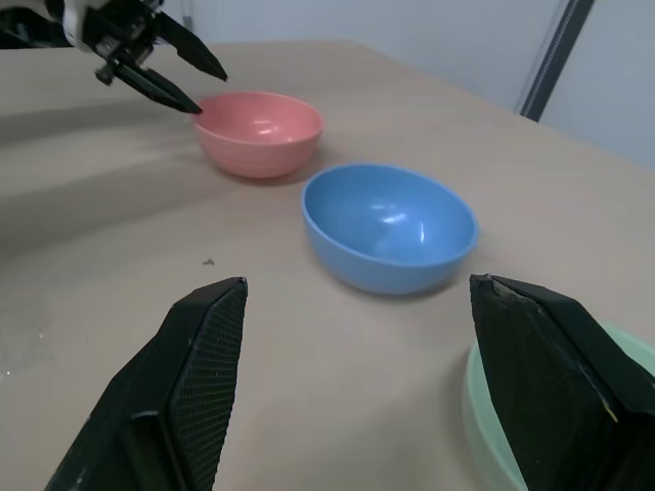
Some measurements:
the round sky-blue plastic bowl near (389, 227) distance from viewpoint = 34.0 centimetres
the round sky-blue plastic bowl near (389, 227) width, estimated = 12.0 centimetres
